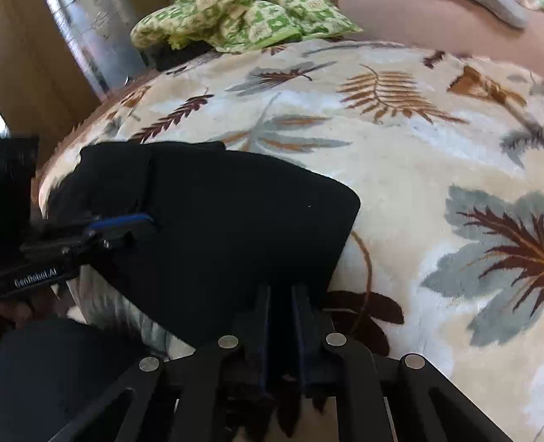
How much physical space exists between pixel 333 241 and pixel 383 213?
0.136 ft

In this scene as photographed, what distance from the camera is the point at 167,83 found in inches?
15.41

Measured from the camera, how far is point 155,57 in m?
0.68

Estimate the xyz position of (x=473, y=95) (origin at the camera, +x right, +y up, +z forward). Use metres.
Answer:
(0.258, 0.164, 0.228)

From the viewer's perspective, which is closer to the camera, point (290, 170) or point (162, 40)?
point (290, 170)

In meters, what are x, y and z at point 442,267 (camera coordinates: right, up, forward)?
(0.098, -0.027, 0.123)

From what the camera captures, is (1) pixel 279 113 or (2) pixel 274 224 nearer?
(2) pixel 274 224

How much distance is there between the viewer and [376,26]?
1.435 feet

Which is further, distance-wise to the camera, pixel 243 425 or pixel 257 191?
pixel 257 191

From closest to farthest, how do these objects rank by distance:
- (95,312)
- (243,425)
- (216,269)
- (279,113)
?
(243,425), (216,269), (95,312), (279,113)

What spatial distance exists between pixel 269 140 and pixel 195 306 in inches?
6.48

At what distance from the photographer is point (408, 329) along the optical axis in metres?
0.11

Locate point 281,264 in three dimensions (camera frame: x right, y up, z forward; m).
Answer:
(0.006, -0.026, 0.152)

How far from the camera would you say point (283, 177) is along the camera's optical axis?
186 mm

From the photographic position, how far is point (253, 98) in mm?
314

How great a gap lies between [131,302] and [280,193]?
0.14 m

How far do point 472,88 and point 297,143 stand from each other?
0.27 meters

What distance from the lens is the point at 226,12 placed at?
472 mm

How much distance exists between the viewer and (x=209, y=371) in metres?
0.07

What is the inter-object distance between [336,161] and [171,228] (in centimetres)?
14.5

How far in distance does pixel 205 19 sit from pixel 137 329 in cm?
65.9

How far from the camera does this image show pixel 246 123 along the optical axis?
27.5cm

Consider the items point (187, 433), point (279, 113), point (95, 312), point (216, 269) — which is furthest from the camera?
point (279, 113)
